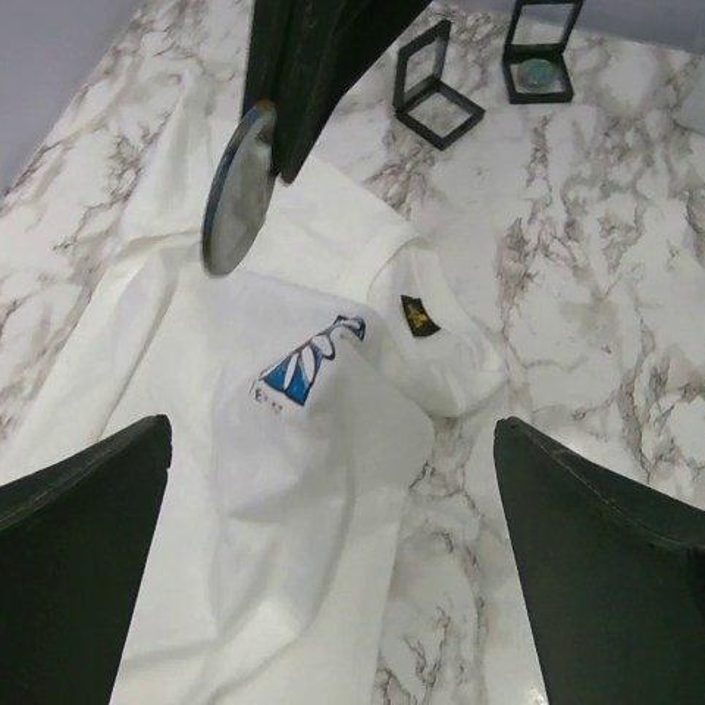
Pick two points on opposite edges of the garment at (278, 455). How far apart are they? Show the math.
True size ≈ 31.9 cm
Opposite edges: (63, 350), (400, 515)
Apparent size = √((400 - 63)² + (515 - 350)²) = 375 px
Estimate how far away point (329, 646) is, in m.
0.399
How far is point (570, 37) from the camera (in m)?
0.671
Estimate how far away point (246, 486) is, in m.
0.380
